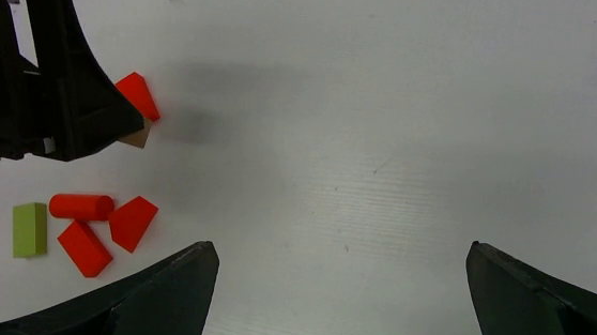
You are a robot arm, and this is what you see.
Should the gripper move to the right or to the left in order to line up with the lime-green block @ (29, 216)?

left

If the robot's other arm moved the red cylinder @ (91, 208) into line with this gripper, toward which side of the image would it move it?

right

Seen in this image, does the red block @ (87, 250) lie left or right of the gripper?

left

